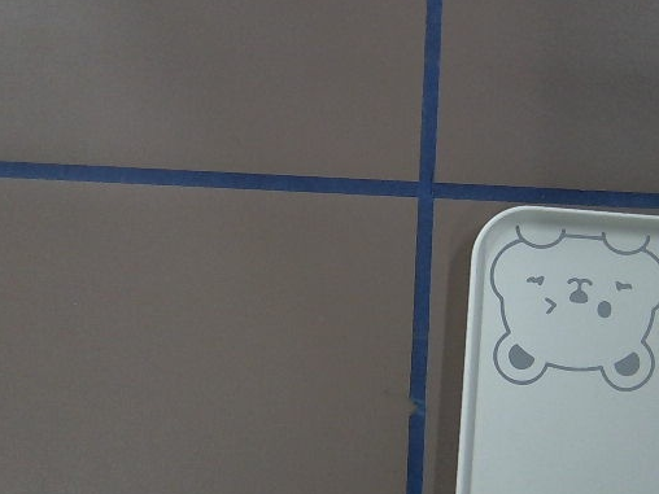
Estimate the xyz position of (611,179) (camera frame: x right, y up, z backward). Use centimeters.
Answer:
(17.8, 4.3, -37.8)

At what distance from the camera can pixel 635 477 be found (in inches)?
14.41

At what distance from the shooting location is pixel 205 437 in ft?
1.214

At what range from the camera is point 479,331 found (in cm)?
37.1

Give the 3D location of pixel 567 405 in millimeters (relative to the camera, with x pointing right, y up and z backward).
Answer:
(148, -99, -369)

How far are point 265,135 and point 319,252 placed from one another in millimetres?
80

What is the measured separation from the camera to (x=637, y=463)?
0.367 m

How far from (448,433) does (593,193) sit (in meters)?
0.176

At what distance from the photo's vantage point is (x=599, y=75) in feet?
1.250

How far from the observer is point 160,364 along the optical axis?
14.67 inches

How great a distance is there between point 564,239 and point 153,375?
26.9cm

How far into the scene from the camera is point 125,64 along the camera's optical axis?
382 mm

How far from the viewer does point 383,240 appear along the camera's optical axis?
14.81 inches

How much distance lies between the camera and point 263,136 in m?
0.380

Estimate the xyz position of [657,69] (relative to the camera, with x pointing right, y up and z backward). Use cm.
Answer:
(20.9, 11.3, -38.1)

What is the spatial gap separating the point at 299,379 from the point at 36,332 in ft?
0.534

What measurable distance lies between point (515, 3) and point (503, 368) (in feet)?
0.757
